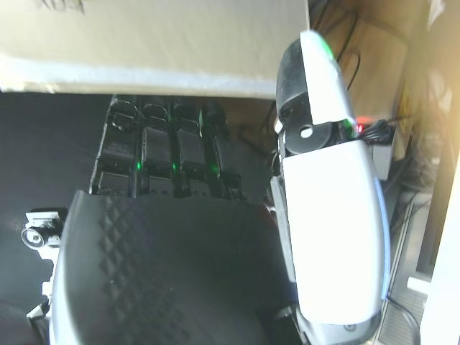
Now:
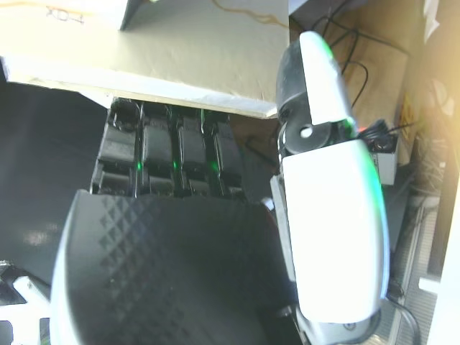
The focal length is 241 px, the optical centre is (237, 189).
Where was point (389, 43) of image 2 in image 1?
[389, 30]
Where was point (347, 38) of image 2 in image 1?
[346, 20]
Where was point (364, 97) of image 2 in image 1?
[361, 85]
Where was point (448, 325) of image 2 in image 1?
[437, 326]
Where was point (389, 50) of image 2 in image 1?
[389, 36]
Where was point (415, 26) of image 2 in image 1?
[418, 10]
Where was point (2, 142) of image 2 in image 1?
out of view
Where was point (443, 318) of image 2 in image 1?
[432, 319]
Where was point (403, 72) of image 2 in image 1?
[403, 59]
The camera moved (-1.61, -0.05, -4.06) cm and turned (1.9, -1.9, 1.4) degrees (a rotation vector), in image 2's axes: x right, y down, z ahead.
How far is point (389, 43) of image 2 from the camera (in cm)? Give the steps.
Same point in image 1: (389, 30)
Lens distortion: too large to triangulate
Estimated depth ≈ 58.1 cm
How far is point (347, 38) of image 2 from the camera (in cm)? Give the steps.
Same point in image 1: (346, 20)
Lens distortion: too large to triangulate
Estimated depth ≈ 66.6 cm
